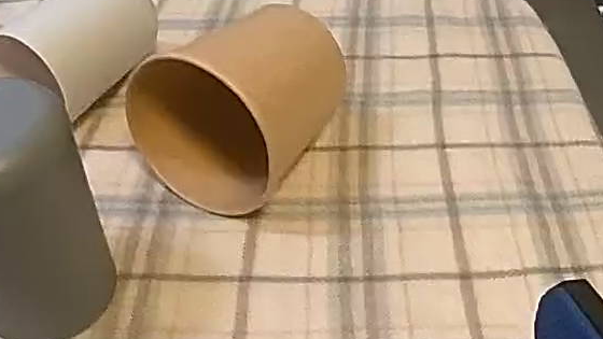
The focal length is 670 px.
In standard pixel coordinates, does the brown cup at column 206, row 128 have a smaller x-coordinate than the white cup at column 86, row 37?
No
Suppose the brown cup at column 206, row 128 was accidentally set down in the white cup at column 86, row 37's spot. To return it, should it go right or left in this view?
Right
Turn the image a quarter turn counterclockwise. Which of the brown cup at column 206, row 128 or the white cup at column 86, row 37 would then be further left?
The white cup
